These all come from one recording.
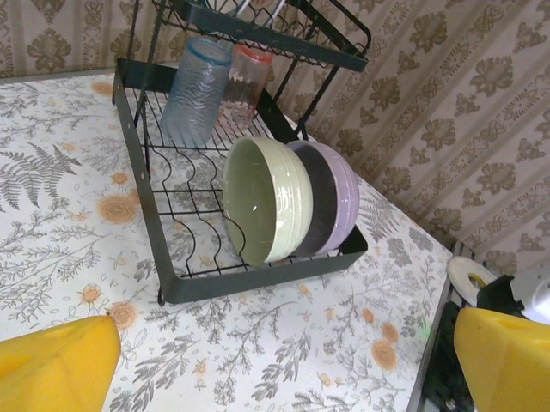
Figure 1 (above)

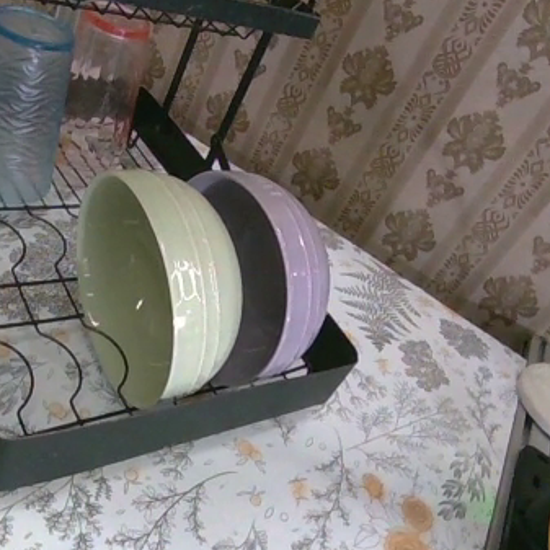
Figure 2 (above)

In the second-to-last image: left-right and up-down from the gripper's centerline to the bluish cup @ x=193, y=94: left 4.8 inches, up 0.3 inches
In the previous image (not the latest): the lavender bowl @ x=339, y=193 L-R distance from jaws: right 2.7 inches
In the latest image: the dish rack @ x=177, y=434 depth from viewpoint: 16.1 inches
